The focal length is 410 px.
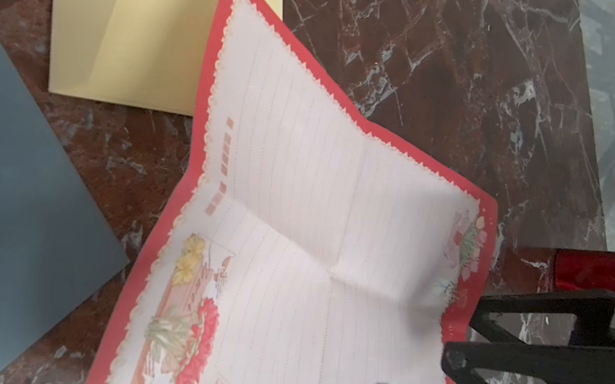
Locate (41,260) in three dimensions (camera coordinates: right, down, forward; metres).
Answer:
(-0.089, 0.022, 0.120)

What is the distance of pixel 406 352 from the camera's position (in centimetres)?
26.3

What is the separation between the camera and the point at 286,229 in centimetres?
20.0

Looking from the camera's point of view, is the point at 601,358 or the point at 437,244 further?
the point at 437,244

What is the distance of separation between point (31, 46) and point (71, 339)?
97 mm

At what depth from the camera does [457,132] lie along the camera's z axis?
0.34 m

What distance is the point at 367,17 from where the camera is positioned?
0.858 feet

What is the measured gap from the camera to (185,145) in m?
0.16

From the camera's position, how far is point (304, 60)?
0.673ft

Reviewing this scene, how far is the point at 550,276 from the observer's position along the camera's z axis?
452mm

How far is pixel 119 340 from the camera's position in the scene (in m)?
0.13

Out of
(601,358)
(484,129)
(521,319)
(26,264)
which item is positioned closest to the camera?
(26,264)

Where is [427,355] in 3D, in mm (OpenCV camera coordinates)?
(68, 92, 276)

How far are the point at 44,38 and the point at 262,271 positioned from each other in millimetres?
126

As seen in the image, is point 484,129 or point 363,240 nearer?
point 363,240

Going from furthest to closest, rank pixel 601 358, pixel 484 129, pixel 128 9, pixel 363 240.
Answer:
pixel 484 129 > pixel 363 240 > pixel 601 358 > pixel 128 9

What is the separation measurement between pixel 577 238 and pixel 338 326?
38.7 cm

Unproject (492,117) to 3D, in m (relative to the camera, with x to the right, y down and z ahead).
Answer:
(0.144, -0.058, 0.380)

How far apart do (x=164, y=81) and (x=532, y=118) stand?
38.5 cm

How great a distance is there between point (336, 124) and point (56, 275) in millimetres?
155

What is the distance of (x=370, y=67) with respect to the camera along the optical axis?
0.26 metres

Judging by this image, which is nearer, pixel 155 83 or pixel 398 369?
pixel 155 83

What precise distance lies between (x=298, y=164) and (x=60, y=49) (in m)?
0.12
